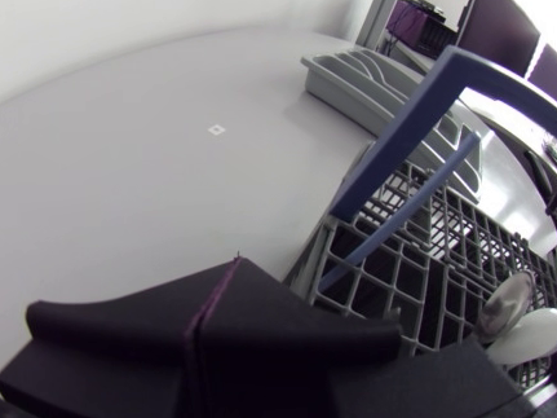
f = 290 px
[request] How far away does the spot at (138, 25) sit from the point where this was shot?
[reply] 40.5cm
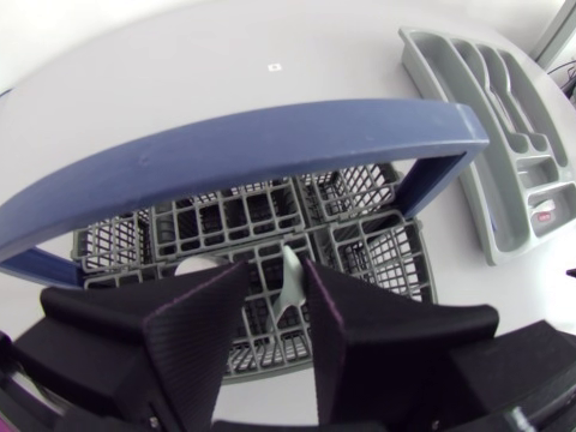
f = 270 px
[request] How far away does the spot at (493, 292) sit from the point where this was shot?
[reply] 25.2cm
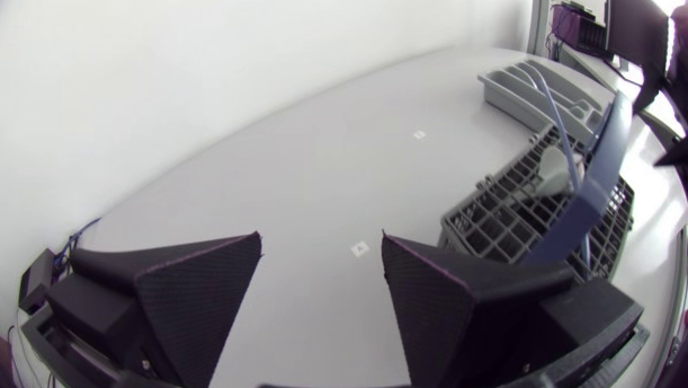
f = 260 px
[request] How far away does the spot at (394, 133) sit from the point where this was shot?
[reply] 42.9cm
